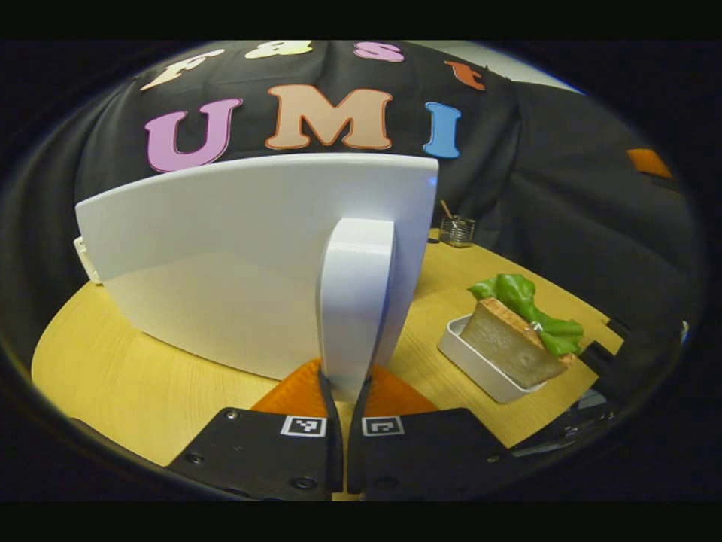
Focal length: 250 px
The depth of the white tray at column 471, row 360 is 0.21 meters.
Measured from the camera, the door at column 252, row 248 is 0.11 meters away.
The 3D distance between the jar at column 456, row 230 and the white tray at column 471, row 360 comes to 0.57 meters.
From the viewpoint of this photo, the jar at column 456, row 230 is 0.69 meters away.
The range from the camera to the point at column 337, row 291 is 0.08 meters.
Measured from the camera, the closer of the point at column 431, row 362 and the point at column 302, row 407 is the point at column 302, row 407.
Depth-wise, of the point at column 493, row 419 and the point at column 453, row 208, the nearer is the point at column 493, row 419.
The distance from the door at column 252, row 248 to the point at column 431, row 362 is 0.23 meters.
